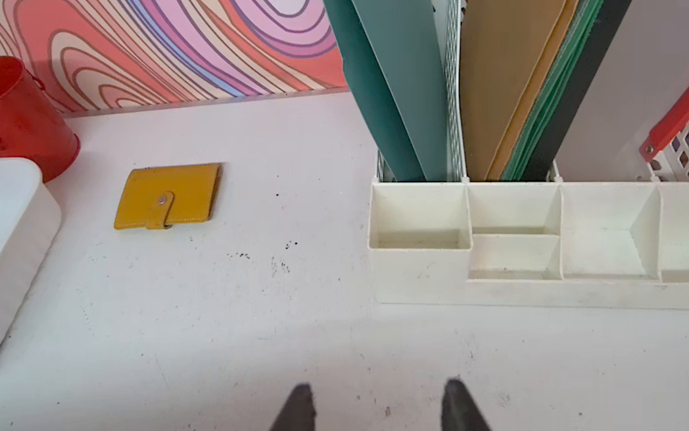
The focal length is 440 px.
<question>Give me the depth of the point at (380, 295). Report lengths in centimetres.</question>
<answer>Roughly 42.2 centimetres</answer>
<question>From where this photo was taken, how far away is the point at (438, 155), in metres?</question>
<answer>Roughly 0.451 metres</answer>
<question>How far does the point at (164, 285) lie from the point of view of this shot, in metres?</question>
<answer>Roughly 0.476 metres</answer>
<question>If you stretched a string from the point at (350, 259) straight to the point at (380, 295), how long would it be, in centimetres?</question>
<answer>Roughly 5.7 centimetres</answer>
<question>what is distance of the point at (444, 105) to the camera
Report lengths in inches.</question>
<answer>Roughly 19.3 inches</answer>
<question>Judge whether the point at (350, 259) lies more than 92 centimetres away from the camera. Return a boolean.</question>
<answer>False</answer>
